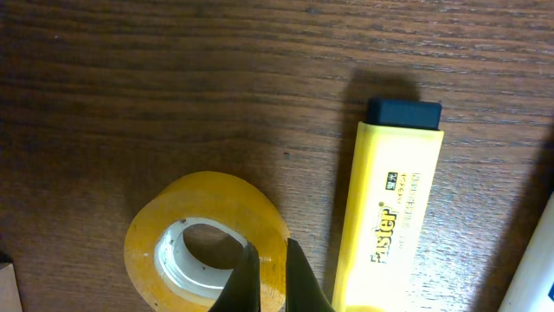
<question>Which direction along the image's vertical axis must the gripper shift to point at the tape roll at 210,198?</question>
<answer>That's a move up.</answer>
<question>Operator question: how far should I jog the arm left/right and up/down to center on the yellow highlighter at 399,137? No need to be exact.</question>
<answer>Shift 4 cm right and 4 cm up.</answer>
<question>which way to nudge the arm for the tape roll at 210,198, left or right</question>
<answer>Left.</answer>
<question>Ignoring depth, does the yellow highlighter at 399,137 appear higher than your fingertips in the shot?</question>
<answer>Yes.</answer>
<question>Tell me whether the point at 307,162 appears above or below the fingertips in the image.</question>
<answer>In the image, the point at 307,162 is above the fingertips.</answer>
